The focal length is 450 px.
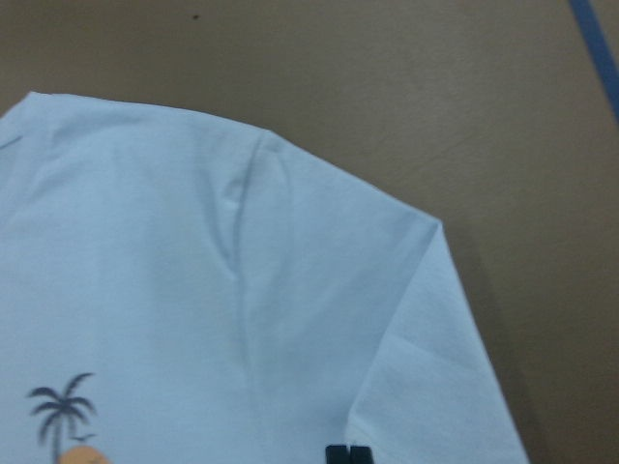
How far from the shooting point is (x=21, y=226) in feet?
0.87

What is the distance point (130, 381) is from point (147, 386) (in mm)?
10

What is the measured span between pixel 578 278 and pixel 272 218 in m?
0.15

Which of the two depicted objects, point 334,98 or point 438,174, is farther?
point 334,98

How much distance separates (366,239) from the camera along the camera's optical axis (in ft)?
0.74

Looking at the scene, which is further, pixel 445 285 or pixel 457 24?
pixel 457 24

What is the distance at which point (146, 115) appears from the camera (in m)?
0.27

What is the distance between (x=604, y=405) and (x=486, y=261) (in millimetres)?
75

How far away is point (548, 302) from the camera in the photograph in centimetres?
20.1

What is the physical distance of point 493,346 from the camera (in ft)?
0.66

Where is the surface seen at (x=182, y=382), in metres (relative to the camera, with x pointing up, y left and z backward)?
(-0.074, 0.063, -0.219)

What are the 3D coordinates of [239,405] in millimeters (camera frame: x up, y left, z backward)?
(-82, 33, -208)

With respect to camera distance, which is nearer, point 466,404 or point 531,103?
point 466,404

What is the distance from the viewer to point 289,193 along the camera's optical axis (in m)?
0.24

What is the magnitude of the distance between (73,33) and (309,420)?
0.949ft

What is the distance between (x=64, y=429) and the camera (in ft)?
0.74

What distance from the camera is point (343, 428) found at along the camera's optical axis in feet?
0.67

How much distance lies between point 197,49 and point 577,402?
27.6cm

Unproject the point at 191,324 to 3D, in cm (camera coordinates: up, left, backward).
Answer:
(-4.7, 6.0, -22.6)

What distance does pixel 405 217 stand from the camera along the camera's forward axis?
8.80 inches

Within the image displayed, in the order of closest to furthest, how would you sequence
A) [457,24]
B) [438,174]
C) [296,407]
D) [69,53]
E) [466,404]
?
[466,404] < [296,407] < [438,174] < [457,24] < [69,53]

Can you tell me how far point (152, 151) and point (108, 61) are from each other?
0.08m

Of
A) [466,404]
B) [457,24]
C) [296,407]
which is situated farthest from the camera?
[457,24]
